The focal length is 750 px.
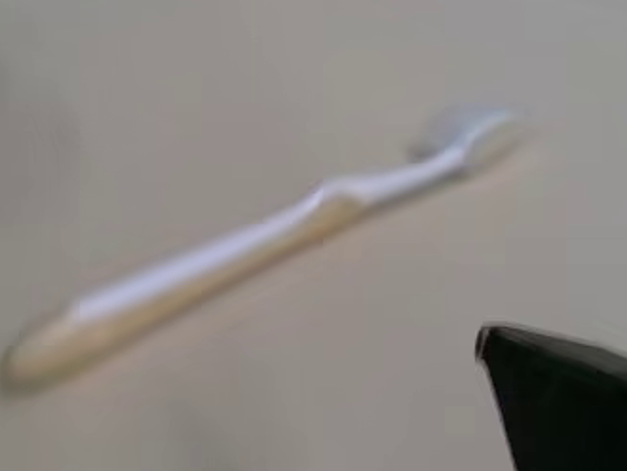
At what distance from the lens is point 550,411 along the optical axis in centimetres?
8.8

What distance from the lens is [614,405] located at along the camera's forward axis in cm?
7.5

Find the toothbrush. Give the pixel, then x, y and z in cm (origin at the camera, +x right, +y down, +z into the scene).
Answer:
(240, 255), at (-2.0, 0.5, 20.4)

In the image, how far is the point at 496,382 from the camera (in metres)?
0.103

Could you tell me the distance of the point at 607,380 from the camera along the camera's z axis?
78mm

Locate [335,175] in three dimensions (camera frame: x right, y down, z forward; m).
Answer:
(0.006, -0.018, 0.239)

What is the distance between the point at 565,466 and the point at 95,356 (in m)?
0.130

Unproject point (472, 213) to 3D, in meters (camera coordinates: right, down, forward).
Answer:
(0.045, -0.006, 0.229)

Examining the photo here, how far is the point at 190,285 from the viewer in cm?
19.6

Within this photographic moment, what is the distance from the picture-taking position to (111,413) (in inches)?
6.77

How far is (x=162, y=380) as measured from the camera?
180 millimetres

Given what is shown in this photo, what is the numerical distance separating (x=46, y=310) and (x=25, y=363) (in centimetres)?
2.1

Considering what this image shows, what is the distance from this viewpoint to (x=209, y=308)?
198 millimetres
